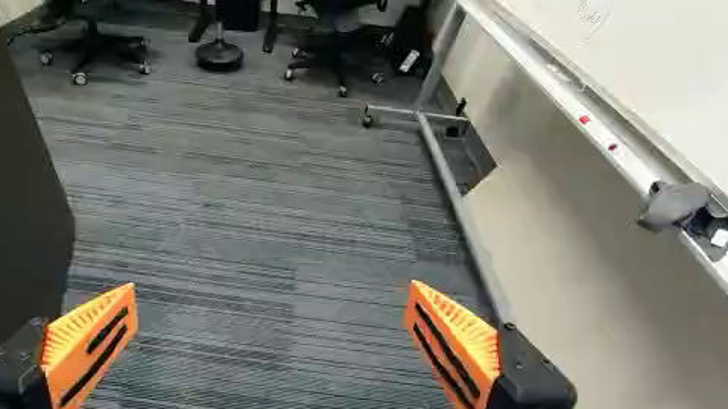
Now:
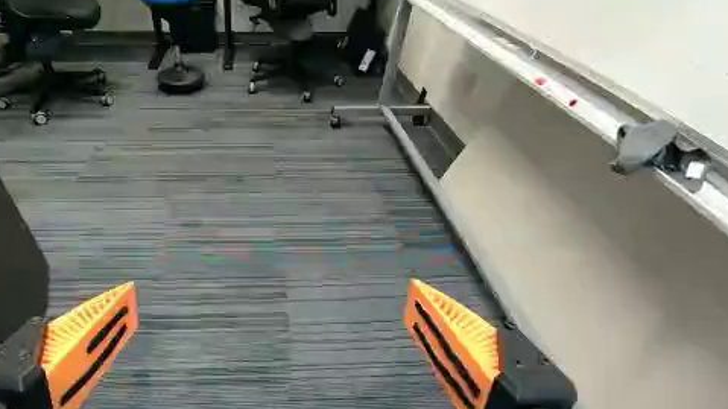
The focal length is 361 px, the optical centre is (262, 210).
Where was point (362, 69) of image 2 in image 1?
[403, 69]
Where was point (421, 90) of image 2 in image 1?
[461, 101]
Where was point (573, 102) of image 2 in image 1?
[613, 146]
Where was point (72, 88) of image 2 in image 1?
[113, 52]
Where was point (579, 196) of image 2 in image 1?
[602, 238]
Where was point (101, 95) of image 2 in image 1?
[140, 62]
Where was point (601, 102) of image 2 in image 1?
[640, 151]
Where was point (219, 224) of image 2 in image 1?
[239, 208]
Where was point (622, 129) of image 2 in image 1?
[656, 185]
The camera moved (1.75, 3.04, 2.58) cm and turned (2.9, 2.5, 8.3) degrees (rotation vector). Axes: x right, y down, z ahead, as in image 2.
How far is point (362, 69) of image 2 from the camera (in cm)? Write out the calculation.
In image 1: (403, 69)
Lens distortion: small
Without the rotation = (403, 69) rotated by (-2.9, -2.5, -8.3) degrees = (363, 74)
Shift in y = 74 - 69 = 5 px, too small to triangulate
Estimated depth ~ 251.5 cm
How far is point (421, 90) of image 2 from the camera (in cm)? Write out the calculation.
In image 1: (461, 101)
Lens distortion: small
Without the rotation = (461, 101) rotated by (-2.9, -2.5, -8.3) degrees = (422, 97)
Shift in y = 97 - 90 = 7 px, too small to triangulate
Estimated depth ~ 209.9 cm
